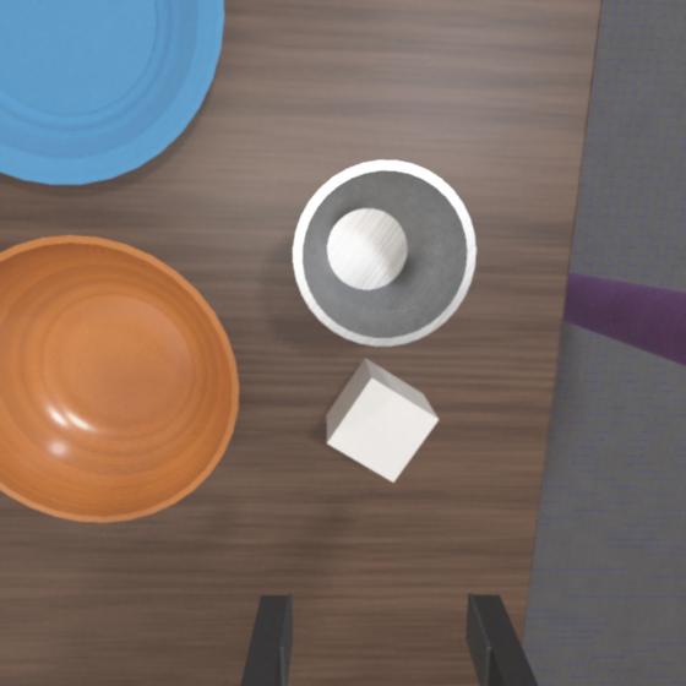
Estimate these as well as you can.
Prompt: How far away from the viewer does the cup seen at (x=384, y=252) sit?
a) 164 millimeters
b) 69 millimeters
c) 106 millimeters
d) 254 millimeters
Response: d

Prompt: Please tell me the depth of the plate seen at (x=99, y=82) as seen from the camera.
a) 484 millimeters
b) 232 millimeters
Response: b

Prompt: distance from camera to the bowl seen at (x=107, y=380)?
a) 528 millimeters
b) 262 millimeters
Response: b

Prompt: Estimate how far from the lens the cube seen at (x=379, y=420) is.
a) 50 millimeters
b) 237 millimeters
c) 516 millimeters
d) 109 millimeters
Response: b

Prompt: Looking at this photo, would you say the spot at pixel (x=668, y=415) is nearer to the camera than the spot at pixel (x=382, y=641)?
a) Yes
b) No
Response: b

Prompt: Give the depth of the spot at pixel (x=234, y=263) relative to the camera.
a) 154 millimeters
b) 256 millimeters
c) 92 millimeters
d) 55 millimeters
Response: b

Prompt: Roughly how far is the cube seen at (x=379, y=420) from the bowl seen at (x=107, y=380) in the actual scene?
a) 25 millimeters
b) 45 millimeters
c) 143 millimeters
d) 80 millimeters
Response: c

